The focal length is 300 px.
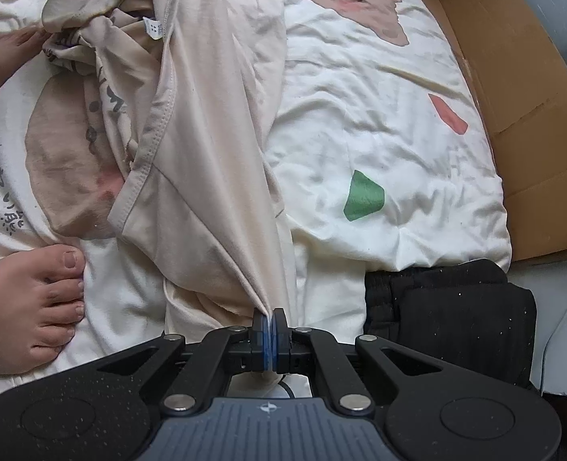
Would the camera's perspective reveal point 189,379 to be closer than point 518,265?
Yes

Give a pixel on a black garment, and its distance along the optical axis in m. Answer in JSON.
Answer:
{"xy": [450, 306], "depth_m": 0.267}

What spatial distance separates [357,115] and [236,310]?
26.0cm

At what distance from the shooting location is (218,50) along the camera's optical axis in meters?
0.195

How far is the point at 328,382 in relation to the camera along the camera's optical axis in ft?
0.210

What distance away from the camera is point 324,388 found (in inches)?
2.52

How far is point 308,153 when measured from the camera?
0.282m

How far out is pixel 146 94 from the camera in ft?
0.650

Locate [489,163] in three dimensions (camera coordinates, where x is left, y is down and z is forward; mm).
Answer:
(-327, -109, 384)

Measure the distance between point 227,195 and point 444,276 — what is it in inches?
9.81

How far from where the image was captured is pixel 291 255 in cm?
23.4

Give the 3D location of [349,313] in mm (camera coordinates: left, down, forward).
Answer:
(-61, 76, 264)

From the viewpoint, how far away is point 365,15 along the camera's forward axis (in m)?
0.370

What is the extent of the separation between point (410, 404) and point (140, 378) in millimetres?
63

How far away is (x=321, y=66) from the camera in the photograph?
12.34 inches

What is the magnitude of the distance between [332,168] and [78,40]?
0.286 m

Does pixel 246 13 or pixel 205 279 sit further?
pixel 246 13

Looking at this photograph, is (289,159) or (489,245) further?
(489,245)
